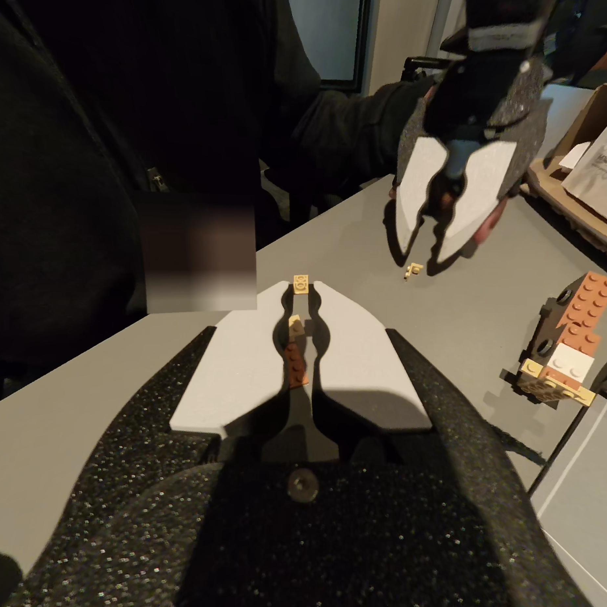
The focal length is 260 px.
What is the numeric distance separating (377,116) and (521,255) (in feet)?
0.699

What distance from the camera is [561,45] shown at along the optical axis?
1.343 m

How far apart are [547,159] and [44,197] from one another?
52.0 cm

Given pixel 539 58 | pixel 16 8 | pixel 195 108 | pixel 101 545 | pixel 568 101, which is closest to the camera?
pixel 101 545

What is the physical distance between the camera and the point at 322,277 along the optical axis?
23.6cm

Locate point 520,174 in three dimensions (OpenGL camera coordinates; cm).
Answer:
(15.1, 9.0, -18.4)

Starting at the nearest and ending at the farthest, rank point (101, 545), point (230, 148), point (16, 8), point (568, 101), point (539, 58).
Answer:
point (101, 545), point (16, 8), point (539, 58), point (230, 148), point (568, 101)

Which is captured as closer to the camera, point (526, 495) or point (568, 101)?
point (526, 495)

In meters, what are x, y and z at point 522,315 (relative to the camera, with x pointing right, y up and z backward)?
(0.167, -0.008, -0.202)

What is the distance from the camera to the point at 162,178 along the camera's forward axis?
0.798 feet

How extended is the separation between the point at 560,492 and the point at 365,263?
18.7 centimetres

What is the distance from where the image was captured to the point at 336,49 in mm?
638

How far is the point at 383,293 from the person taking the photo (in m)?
0.222

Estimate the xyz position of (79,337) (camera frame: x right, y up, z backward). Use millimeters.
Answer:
(-202, -30, -237)

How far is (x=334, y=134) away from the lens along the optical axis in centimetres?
33.0

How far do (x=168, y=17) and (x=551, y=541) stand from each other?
1.306ft

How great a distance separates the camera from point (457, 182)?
0.815 ft

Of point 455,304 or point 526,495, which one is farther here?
point 455,304

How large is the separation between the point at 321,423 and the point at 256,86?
32.7cm

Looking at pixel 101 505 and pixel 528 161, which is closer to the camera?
pixel 101 505

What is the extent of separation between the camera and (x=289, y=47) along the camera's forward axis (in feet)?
0.913

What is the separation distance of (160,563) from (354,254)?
240 mm

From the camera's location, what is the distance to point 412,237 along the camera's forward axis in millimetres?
214
